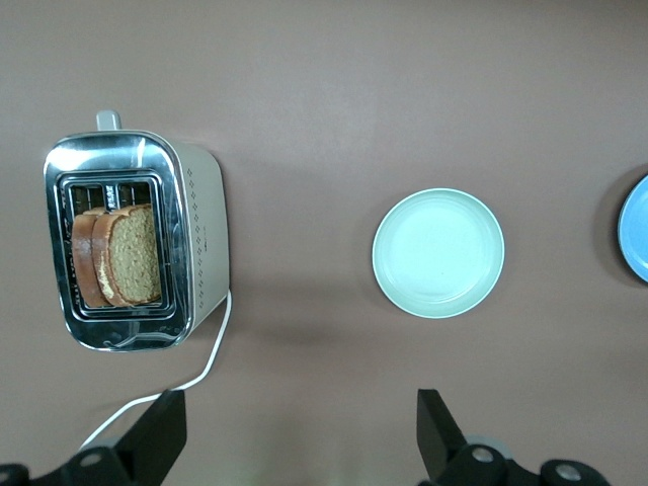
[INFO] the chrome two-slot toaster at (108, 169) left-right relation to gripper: Left
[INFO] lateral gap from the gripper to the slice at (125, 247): 201 mm left
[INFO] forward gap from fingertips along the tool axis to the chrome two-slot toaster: 263 mm
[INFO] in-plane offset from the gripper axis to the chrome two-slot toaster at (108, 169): 223 mm left, 123 mm up
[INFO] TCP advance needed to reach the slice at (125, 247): 247 mm
